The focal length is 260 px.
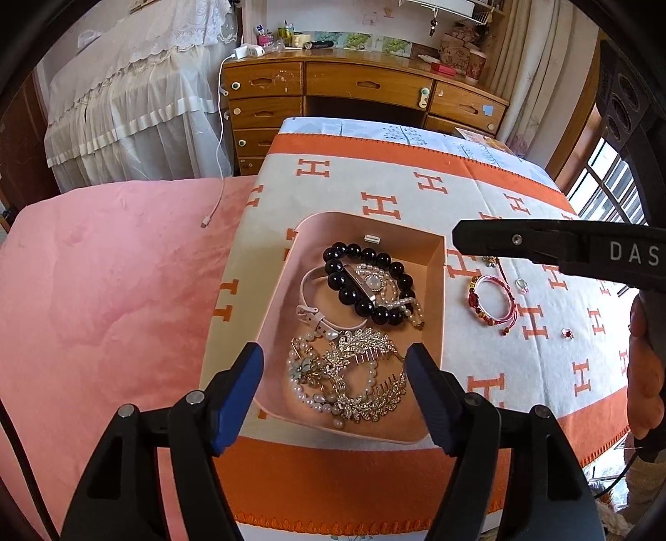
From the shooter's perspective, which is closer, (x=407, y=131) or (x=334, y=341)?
(x=334, y=341)

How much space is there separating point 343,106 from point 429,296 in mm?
983

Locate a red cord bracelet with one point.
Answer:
(487, 310)

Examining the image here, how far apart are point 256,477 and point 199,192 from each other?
55.3cm

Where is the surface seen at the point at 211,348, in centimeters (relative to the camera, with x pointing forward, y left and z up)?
(20.4, 10.7, -5.8)

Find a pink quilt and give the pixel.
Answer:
[105,313]

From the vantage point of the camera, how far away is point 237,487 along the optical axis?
14.3 cm

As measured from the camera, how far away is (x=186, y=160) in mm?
977

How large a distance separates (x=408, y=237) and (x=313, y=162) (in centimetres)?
20.7

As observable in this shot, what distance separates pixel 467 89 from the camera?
2.223 ft

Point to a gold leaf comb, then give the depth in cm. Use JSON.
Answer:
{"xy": [366, 349], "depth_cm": 18.8}

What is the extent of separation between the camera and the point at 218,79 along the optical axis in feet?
2.407

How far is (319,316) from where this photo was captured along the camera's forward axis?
19.4 cm

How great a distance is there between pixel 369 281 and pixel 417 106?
0.945 meters

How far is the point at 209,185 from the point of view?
51.4 centimetres

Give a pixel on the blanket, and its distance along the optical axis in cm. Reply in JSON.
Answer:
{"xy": [416, 187], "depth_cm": 33.3}

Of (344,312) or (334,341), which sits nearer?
(334,341)

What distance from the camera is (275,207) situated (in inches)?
11.63

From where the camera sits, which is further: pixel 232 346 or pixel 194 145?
pixel 194 145

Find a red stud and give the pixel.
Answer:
(566, 333)

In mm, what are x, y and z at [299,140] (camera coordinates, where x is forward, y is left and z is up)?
(387, 56, 242)

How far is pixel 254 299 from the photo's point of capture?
0.230 metres

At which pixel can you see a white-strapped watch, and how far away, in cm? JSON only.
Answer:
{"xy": [310, 291], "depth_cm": 22.9}
